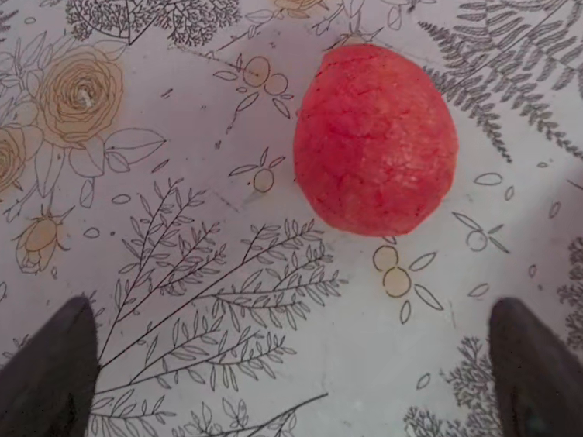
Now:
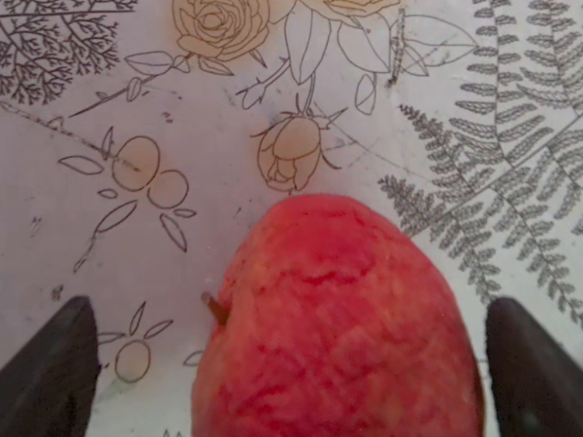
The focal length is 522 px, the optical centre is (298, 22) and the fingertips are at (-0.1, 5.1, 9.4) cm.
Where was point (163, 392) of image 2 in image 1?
[283, 197]
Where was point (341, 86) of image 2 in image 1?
[377, 15]
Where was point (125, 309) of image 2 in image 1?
[256, 151]
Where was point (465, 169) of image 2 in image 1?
[467, 56]
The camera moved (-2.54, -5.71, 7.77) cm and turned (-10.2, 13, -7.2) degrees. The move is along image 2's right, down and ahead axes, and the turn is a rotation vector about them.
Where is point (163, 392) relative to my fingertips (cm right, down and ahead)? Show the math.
Match in image 1: (283, 197)
Lens distortion: small
With the camera's turn undone = (283, 197) rotated by (10.2, -13, 7.2) degrees = (149, 92)
Parallax in y = 92 - 392 = -300 px
Pixels from centre = 92 - 22 = 70 px
Depth = (focal length * move down - pixels from centre * move ahead) / parallax = (522 * (-5.71) - 70 * 7.77) / (-300) = (-2980.62 - 543.9) / (-300) = -3524.52 / (-300) = 11.7 cm
Right of the camera ~ -3.0 cm
Down from the camera ~ 7.7 cm
From the fingertips = (right, down, depth) - fingertips = (-3.0, 7.7, 11.7) - (-0.1, 5.1, 9.4) = (-2.9, 2.6, 2.3) cm
If I closed now, would that point be between the fingertips? no
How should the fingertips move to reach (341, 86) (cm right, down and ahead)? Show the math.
Match in image 1: (377, 15)
Lens distortion: small
With the camera's turn undone = (377, 15) rotated by (10.2, -13, 7.2) degrees = (264, -76)
Parallax in y = -76 - 86 = -162 px
Pixels from centre = -76 - 22 = -98 px
Depth = (focal length * move down - pixels from centre * move ahead) / parallax = (522 * (-5.71) - (-98) * 7.77) / (-162) = (-2980.62 - (-761.46)) / (-162) = -2219.16 / (-162) = 13.7 cm
Right of the camera = (x - centre x) * depth / focal length = (341 - 298) * 13.7 / 522 = 1.1 cm
Down from the camera = (y - centre y) * depth / focal length = (86 - 22) * 13.7 / 522 = 1.7 cm
From the fingertips = (right, down, depth) - fingertips = (1.1, 1.7, 13.7) - (-0.1, 5.1, 9.4) = (1.2, -3.4, 4.3) cm
If I closed now, would that point be between the fingertips? no
